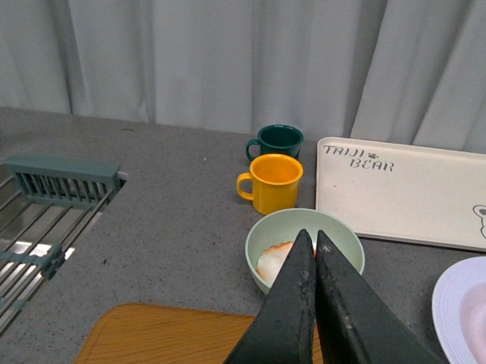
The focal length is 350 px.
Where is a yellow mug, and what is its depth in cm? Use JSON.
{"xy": [274, 175], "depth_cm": 53.2}
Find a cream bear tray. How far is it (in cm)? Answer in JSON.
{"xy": [397, 192], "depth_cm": 58.7}
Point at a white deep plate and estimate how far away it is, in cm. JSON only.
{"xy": [479, 288], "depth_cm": 40.3}
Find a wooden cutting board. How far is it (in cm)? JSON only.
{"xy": [140, 342], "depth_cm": 33.7}
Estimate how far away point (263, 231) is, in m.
0.43
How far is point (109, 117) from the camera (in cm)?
74.7
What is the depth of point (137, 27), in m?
0.64
